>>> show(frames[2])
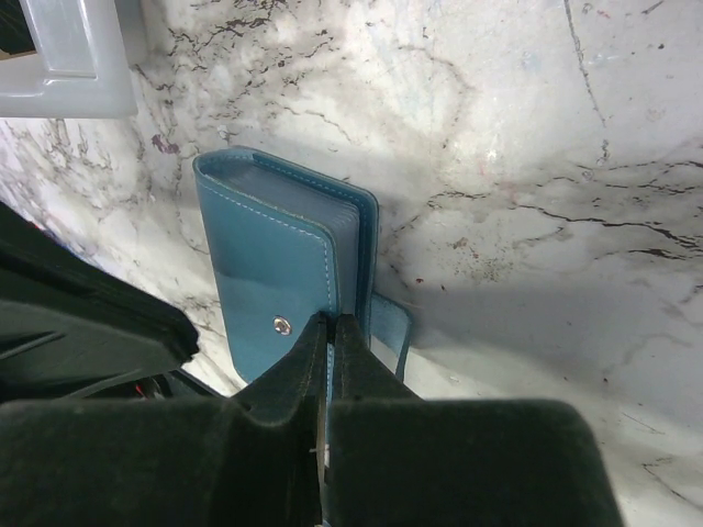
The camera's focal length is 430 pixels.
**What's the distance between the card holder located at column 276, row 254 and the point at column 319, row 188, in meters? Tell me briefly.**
Somewhere around 0.028 meters.

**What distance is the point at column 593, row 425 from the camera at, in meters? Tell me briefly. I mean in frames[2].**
The point at column 593, row 425 sits about 0.129 meters away.

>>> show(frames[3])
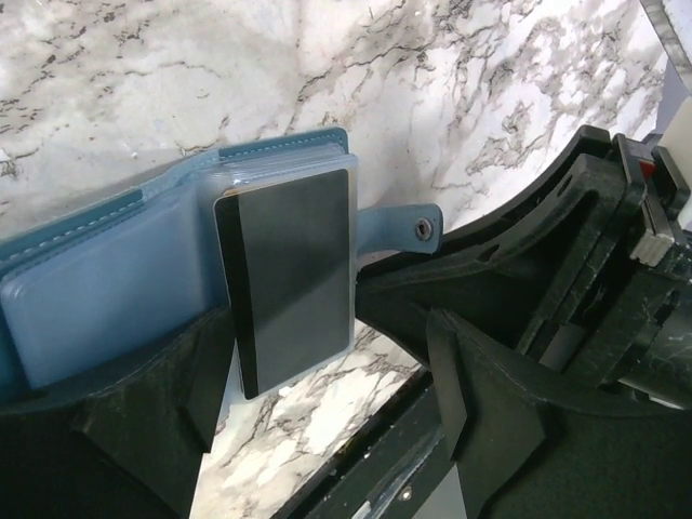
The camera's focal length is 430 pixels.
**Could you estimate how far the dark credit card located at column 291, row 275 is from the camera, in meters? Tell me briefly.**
Close to 0.157 meters.

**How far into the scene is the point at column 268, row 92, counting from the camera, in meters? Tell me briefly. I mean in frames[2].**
Somewhere near 0.149 meters.

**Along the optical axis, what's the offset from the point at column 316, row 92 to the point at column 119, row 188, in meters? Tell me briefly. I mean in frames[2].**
Around 0.144 meters, I think.

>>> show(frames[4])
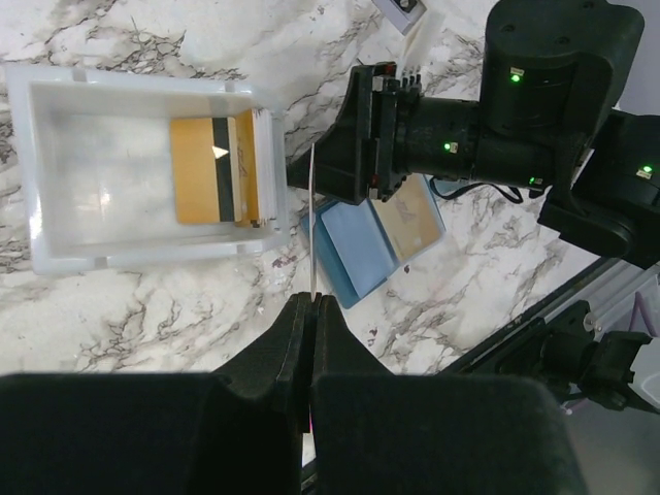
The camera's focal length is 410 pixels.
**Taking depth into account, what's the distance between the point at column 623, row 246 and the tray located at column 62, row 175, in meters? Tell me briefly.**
That's roughly 0.382 meters.

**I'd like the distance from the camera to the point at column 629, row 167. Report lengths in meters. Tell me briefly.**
0.231 meters from the camera.

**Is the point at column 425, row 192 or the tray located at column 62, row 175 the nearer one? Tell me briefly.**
Closer: the tray located at column 62, row 175

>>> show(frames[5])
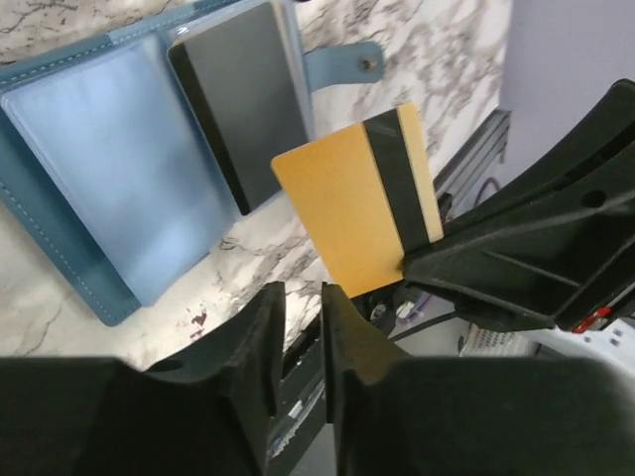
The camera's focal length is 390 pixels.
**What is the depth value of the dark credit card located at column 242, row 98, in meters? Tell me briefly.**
Estimated at 0.173 meters.

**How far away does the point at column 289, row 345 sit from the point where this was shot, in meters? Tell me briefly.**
Roughly 0.312 meters.

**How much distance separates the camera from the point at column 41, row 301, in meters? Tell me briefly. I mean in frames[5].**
Somewhere near 0.152 meters.

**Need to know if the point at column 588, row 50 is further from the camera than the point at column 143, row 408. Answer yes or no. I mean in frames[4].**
yes

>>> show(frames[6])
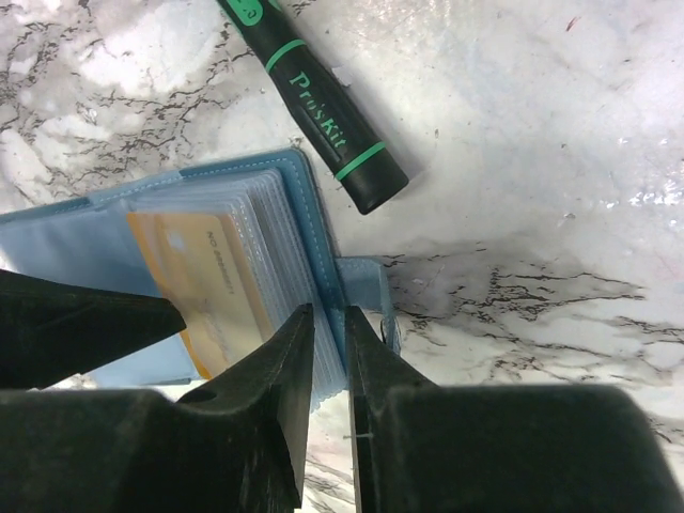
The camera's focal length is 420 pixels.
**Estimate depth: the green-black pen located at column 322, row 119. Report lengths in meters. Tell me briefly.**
Estimated at 0.110 meters.

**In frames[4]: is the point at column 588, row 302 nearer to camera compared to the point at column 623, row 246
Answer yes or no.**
no

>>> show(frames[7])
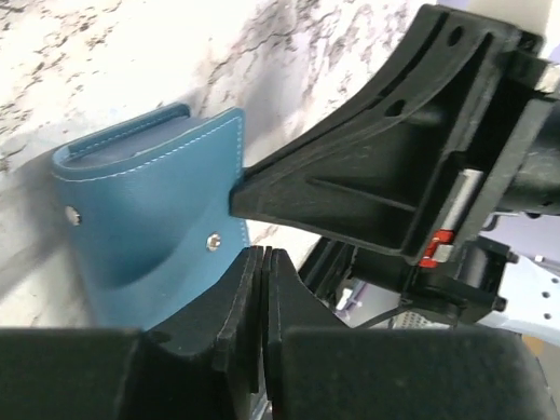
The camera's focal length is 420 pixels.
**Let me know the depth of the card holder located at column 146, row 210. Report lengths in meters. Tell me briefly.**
Roughly 0.138 meters from the viewpoint.

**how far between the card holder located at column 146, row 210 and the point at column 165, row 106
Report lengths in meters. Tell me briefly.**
Estimated: 0.053 meters.

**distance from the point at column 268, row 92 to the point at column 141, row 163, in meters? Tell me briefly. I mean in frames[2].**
0.128 meters or so.

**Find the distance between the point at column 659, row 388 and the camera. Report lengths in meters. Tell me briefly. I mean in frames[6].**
I'd estimate 0.123 meters.

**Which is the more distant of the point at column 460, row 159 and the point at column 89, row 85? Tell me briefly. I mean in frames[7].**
The point at column 460, row 159 is more distant.

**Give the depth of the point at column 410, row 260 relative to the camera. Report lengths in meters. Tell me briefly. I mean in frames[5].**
About 0.172 meters.

